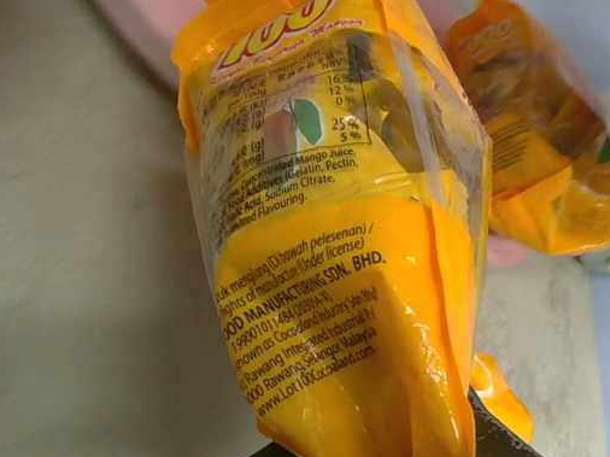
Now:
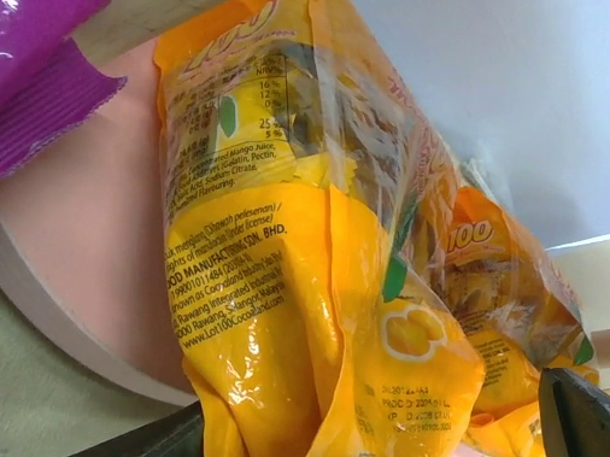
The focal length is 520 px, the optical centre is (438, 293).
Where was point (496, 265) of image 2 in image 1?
[516, 56]
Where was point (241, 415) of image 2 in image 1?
moved
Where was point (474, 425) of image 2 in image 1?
[499, 199]
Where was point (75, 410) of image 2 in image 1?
[165, 127]
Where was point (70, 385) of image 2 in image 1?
[158, 106]
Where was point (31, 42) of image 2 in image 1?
out of view
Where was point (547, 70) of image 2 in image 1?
out of view
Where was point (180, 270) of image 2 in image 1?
moved
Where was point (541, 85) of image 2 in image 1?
out of view
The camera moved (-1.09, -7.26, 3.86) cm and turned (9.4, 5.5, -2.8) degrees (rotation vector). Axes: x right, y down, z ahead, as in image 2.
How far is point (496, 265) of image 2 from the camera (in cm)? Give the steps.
In image 1: (516, 56)
Lens distortion: small
With the camera's turn undone = (516, 56) rotated by (-9.4, -5.5, 2.8) degrees = (471, 157)
Shift in y = 157 - 265 = -108 px
Pixels from centre = 157 - 293 = -136 px
Depth = (focal length * move down - pixels from centre * move ahead) / shift = (520 * (-7.26) - (-136) * 3.86) / (-108) = (-3775.2 - (-524.96)) / (-108) = -3250.24 / (-108) = 30.1 cm
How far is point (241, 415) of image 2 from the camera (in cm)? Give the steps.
In image 1: it moved, so can't triangulate
Depth by eye ≈ 9.8 cm
